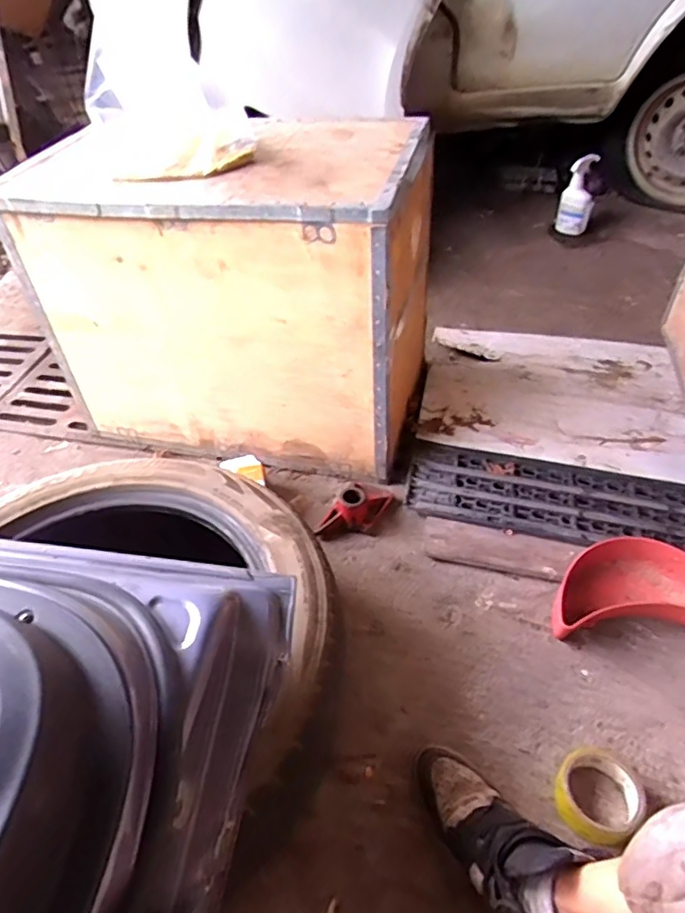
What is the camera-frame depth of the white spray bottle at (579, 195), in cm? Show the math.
Opposite edges: (588, 154), (568, 237)
True span across the line of sight ≈ 24.0 cm
Span in pixels = √((588 − 568)² + (237 − 154)²) = 85 px
Focal length ≈ 580 px
Depth = focal length × true span / span in pixels = 580 × 24.0 / 85 = 163.8 cm
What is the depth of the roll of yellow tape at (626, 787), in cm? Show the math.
Opposite edges: (598, 749), (598, 846)
True span across the line of sight ≈ 11.9 cm
Span in pixels = 846 − 749 = 97 px
Depth = focal length × true span / span in pixels = 580 × 11.9 / 97 = 71.2 cm
